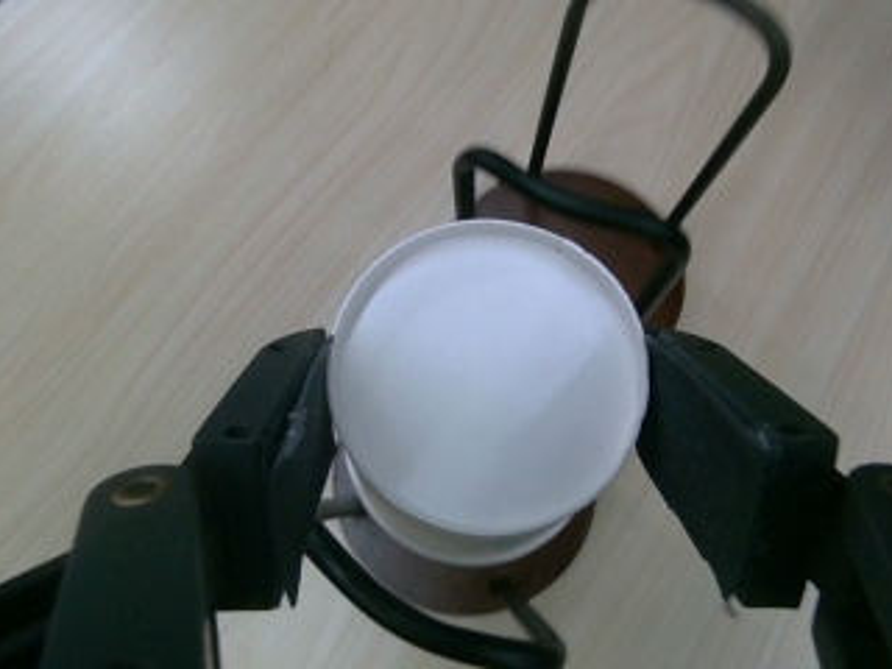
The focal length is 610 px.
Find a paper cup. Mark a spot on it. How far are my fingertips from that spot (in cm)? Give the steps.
Where the fingertips would meet: pixel (484, 369), depth ≈ 11.2 cm
Paper cup: pixel (489, 369), depth ≈ 9.1 cm
Ahead = object depth - fingertip depth = 9.1 - 11.2 = -2.1 cm
Right of the fingertips ≈ -0.1 cm
Down from the fingertips ≈ -0.1 cm
Straight-line distance = √(ahead² + right² + down²) = √((-2.1)² + (-0.1)² + (-0.1)²) = 2.1 cm
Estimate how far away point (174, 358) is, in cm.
27.8
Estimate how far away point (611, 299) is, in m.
0.093
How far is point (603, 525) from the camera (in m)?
0.247
